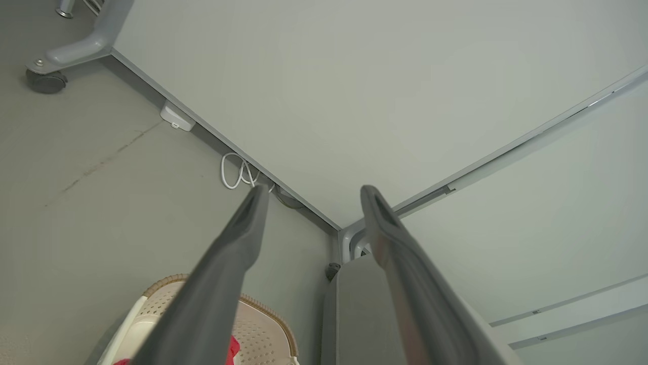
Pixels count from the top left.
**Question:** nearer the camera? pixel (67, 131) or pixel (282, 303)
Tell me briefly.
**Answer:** Looks like pixel (67, 131).

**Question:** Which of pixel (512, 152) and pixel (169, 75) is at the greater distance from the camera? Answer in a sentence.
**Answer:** Pixel (512, 152) is the more distant one.

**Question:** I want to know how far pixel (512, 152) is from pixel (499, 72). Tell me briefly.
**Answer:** About 27.9 centimeters, straight-line.

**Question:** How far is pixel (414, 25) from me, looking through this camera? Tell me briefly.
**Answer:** 56.0 centimeters.

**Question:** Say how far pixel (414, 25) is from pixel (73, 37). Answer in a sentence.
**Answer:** I get 88.6 centimeters.

